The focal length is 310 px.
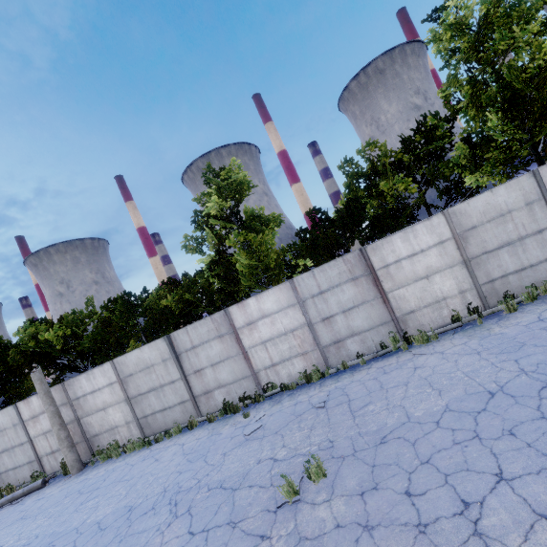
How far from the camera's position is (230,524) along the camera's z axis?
5534 mm

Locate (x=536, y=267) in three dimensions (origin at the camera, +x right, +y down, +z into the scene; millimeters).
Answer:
(8613, -197, 9725)

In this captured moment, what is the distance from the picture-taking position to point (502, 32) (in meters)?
11.8

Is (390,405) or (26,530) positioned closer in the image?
(390,405)

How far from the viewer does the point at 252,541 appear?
4891mm

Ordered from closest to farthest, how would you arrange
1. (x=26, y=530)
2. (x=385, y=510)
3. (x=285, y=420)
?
(x=385, y=510) < (x=285, y=420) < (x=26, y=530)

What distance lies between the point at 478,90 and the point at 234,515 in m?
15.6

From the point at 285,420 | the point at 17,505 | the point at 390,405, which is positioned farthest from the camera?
the point at 17,505

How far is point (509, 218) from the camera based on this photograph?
9.79m

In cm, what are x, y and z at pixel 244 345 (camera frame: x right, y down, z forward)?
(-114, 290, 1220)

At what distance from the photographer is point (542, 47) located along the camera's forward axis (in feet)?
32.2

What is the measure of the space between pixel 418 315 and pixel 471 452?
643 cm

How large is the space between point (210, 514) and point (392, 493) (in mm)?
3765

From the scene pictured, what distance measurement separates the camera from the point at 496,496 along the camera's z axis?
3.76 meters

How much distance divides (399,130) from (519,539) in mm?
84097

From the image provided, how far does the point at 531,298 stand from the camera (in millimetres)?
9159

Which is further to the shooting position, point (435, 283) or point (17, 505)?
point (17, 505)

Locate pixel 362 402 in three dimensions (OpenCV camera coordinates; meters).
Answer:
(2.35, 3.37, 7.83)

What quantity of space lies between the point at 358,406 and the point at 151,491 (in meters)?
6.04

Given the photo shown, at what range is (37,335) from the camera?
19.3m

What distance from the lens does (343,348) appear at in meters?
11.3

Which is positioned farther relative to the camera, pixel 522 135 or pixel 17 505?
pixel 17 505

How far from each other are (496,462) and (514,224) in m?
8.43
